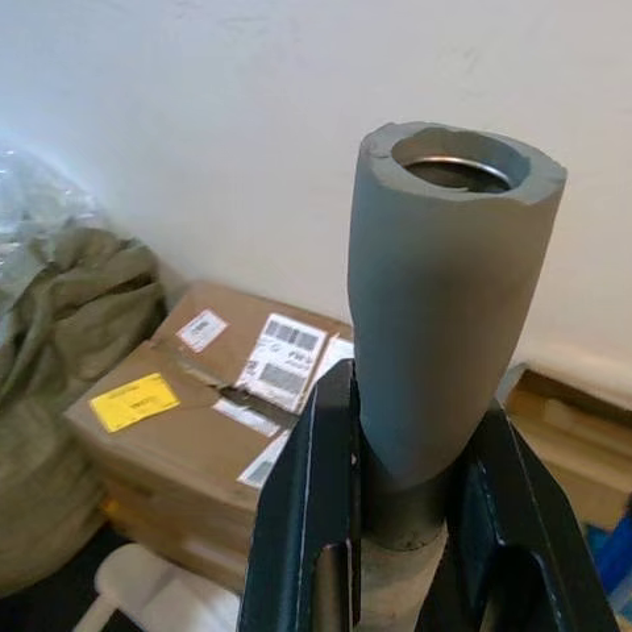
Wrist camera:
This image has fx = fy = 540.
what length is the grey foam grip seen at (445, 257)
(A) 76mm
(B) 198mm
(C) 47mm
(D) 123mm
C
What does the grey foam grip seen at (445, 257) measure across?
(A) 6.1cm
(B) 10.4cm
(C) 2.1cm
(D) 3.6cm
C
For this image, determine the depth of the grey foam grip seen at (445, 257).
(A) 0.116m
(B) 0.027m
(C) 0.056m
C
